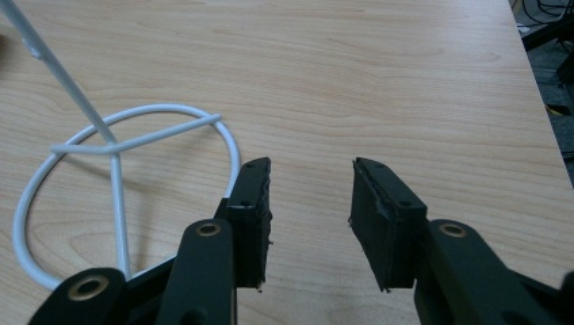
depth from camera for point (418, 267)
Report lengths in centimetres. Use a full sentence. Along the camera's viewing axis, point (418, 267) is 7.4 cm out.
Point (175, 67) or point (462, 199), which one's closer? Use a full sentence. Measured from the camera, the closer of point (462, 199) and point (175, 67) is point (462, 199).
which is nearer, point (409, 98) or point (341, 275)
Use a full sentence. Of the two, point (409, 98) and point (341, 275), the one nearest the camera is point (341, 275).
checking depth order, point (159, 42) or point (103, 205) nearer the camera? Use a full sentence. Of the two, point (159, 42) and point (103, 205), the one nearest the camera is point (103, 205).
Work out how far point (175, 67) is from point (418, 267). Report lengths in centimetres. Use a full sentence. A straight line from point (175, 67) to point (418, 267) would be 25.2 cm long.
how far is it point (103, 205) to point (159, 42)
Report lengths in centimetres. Use a full sentence. The real-world distance between point (103, 205) and point (159, 42) is approximately 17.9 cm.
